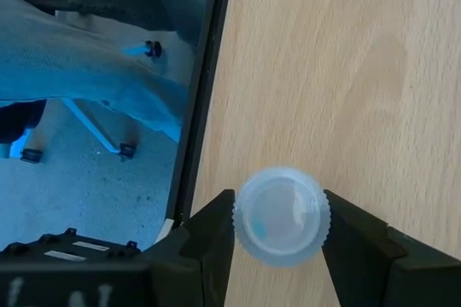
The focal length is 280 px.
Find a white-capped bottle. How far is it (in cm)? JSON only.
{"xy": [280, 216], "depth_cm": 8.7}
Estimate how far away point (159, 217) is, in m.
1.035
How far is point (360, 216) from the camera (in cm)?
8.1
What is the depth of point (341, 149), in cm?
14.9
